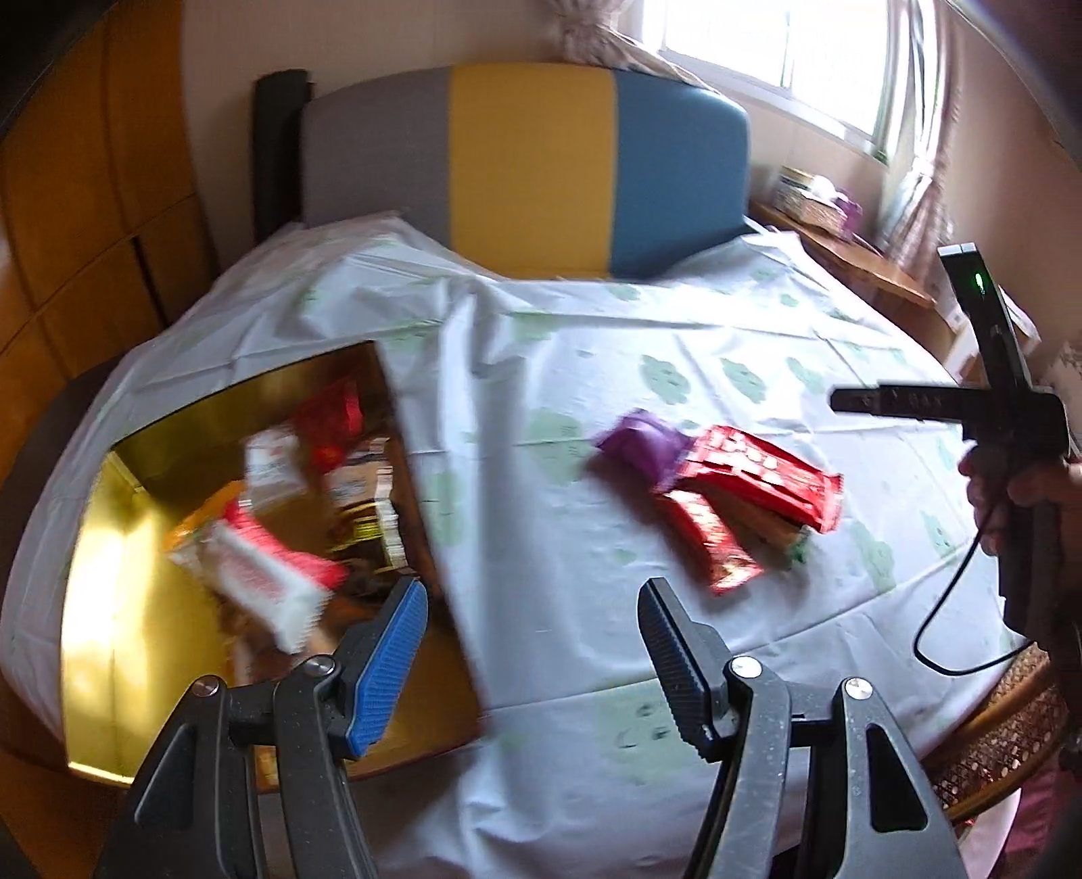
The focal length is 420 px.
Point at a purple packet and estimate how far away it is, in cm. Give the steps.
Location: (643, 443)
Endpoints: (616, 423), (680, 469)
Size in pixels = sqrt((680 - 616)^2 + (469 - 423)^2) = 79 px
Actual size: about 5.2 cm
Distance from the camera = focal length * actual size / size in pixels = 420 * 5.2 / 79 = 27.6 cm
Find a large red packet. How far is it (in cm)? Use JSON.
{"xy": [765, 477], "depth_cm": 23.7}
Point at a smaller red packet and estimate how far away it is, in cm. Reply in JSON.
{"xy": [711, 541], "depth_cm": 22.5}
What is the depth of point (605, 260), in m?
0.907
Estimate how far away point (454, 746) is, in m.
0.122
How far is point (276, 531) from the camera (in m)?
0.231
